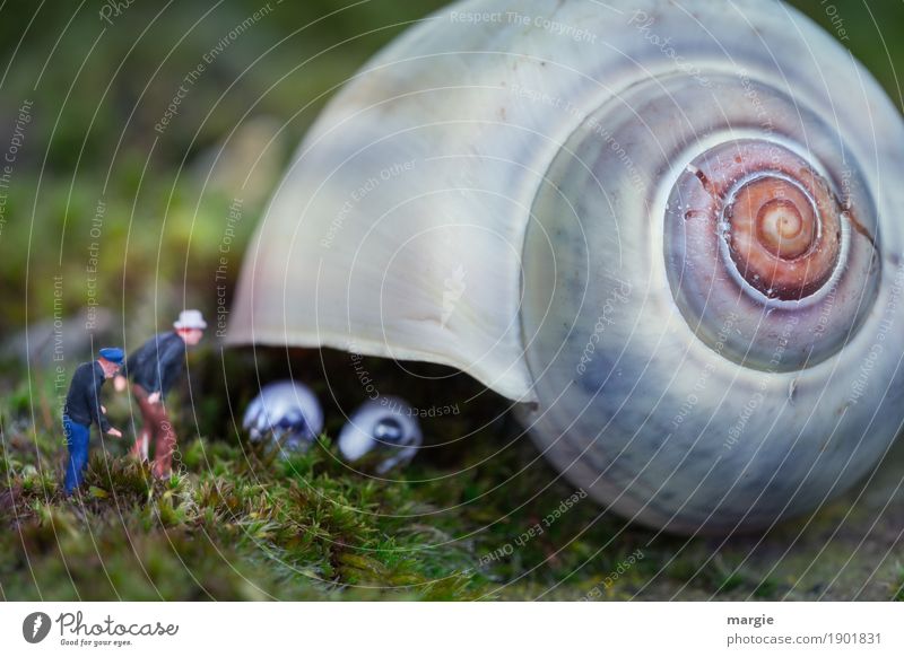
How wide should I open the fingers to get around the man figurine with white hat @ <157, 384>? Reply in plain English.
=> Maybe 0.6 centimeters.
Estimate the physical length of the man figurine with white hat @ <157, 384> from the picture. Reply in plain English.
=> close to 1.7 centimeters
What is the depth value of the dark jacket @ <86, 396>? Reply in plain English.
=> Roughly 13.4 centimeters from the viewpoint.
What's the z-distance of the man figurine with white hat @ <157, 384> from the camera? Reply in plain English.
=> Somewhere near 14.0 centimeters.
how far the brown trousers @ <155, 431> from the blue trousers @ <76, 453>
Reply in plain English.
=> Somewhere around 0.9 centimeters.
